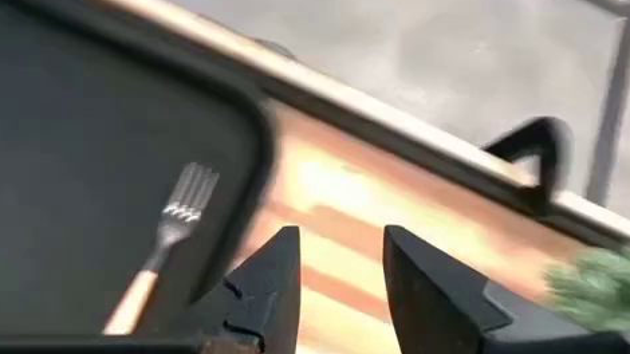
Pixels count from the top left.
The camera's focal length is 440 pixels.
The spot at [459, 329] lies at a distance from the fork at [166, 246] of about 320mm.
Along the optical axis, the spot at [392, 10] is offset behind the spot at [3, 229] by 1206mm.
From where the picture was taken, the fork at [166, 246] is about 351mm away.
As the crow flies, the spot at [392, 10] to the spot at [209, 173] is 1358mm.
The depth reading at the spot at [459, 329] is 67mm.
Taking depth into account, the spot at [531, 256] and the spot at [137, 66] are 399mm apart.
